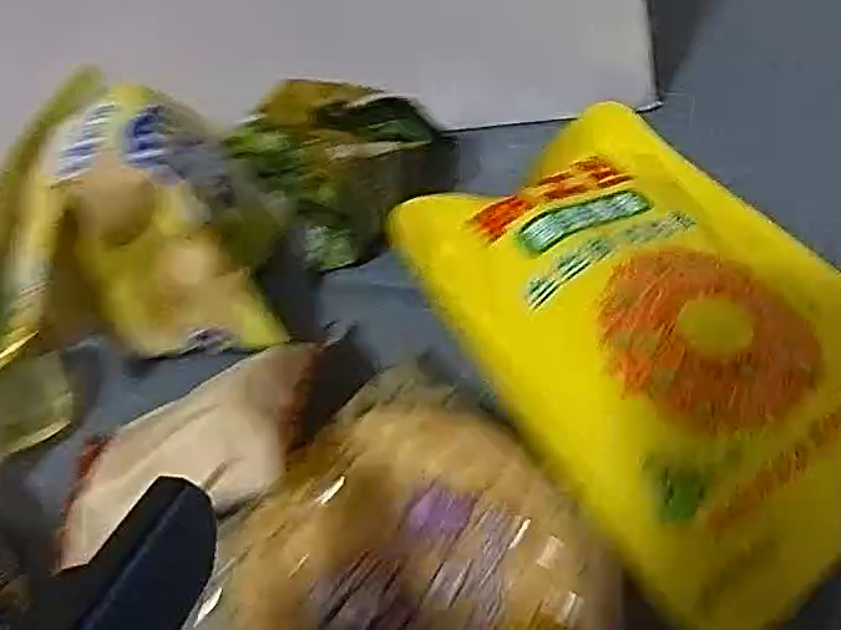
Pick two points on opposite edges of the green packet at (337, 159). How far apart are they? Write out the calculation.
True span ≈ 4.0 cm
Edge pixels: (287, 204), (405, 99)
Apparent span = √((405 − 287)² + (204 − 99)²) = 158 px
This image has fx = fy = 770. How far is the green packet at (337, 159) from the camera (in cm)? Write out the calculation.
Distance from the camera = focal length × true span / apparent span = 770 × 4.0 / 158 = 19.5 cm
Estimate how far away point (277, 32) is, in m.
0.208
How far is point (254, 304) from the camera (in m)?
0.182
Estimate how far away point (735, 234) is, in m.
0.179
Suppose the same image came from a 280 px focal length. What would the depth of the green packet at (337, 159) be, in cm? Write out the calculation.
Distance from the camera = focal length × true span / apparent span = 280 × 4.0 / 158 = 7.1 cm
